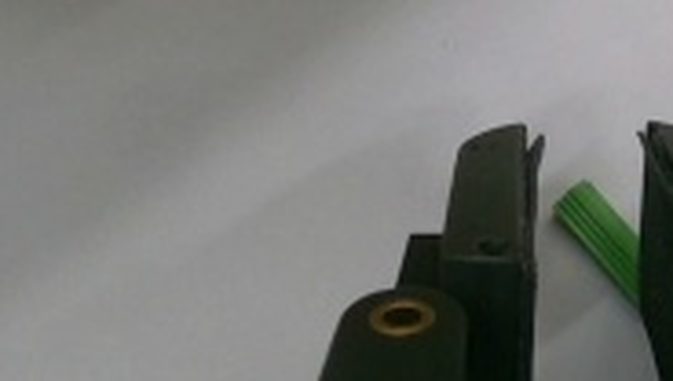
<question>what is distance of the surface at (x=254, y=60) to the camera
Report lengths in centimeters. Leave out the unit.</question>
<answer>13.5</answer>
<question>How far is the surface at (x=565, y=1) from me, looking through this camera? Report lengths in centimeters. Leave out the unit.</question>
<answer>12.9</answer>
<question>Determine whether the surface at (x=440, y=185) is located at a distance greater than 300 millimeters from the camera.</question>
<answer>no</answer>
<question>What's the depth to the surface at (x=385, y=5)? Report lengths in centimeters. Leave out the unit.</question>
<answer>13.4</answer>
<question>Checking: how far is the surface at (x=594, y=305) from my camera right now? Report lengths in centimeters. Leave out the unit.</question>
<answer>11.2</answer>
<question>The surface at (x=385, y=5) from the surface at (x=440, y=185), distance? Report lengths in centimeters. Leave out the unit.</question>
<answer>3.3</answer>
